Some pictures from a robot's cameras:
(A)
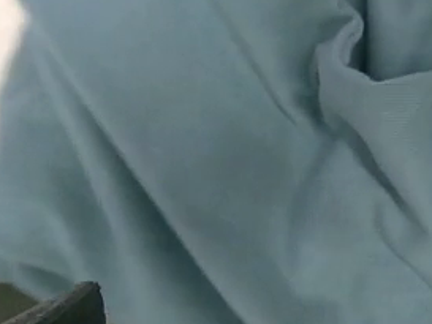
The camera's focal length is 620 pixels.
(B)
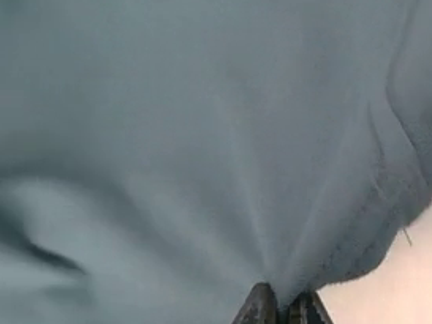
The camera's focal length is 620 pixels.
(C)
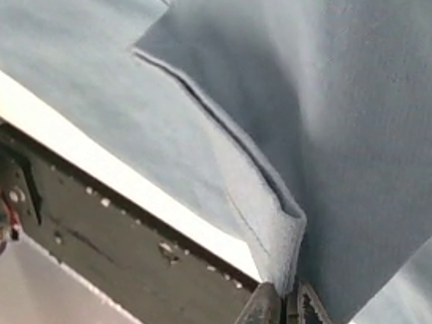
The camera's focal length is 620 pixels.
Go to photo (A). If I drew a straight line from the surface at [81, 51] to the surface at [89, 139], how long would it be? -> Approx. 0.027 m
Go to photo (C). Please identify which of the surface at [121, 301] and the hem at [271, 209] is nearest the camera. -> The hem at [271, 209]
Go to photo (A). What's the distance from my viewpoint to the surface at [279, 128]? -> Approx. 0.193 m
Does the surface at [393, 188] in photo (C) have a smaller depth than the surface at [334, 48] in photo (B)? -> Yes
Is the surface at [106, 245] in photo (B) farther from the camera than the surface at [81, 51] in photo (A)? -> Yes
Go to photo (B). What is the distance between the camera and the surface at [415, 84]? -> Approx. 0.269 m
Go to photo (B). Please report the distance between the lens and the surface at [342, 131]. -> Approx. 0.282 m
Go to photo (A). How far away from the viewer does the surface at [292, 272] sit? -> Approx. 0.188 m
